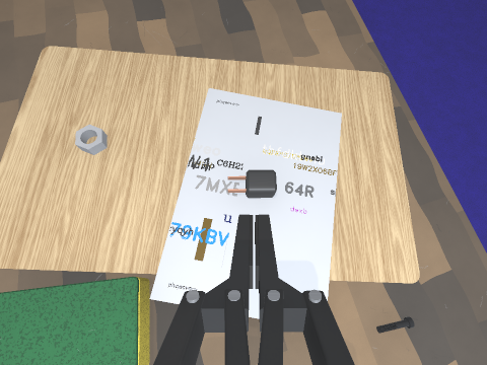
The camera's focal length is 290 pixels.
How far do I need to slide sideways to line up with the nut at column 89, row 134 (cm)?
17.4 centimetres left
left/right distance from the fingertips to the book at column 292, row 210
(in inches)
1.5 inches right
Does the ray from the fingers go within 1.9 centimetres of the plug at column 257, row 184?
No
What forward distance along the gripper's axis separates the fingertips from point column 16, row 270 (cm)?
6.4 centimetres
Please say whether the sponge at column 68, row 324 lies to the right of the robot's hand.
No
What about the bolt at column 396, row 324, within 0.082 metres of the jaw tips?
No
